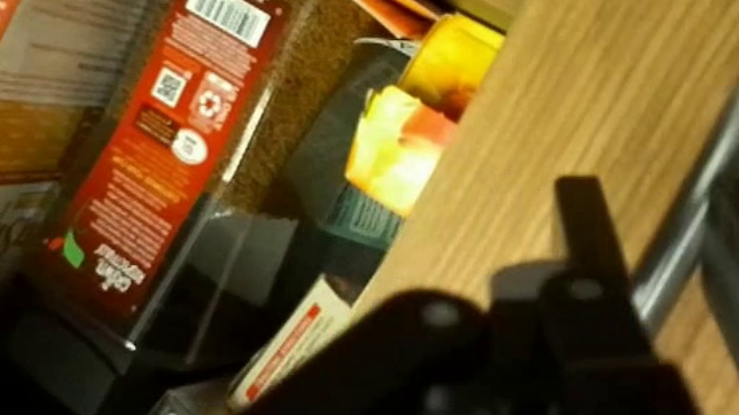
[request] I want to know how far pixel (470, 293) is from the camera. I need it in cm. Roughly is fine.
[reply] Maybe 20 centimeters.
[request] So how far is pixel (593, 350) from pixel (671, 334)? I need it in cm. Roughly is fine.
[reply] They're about 9 centimeters apart.
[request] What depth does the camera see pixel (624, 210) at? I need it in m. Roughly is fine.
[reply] It's 0.19 meters away.
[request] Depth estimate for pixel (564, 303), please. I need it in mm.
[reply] Somewhere near 122 millimeters.
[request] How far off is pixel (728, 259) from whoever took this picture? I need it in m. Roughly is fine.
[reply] 0.15 meters.
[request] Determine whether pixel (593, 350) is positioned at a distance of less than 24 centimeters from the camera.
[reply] yep
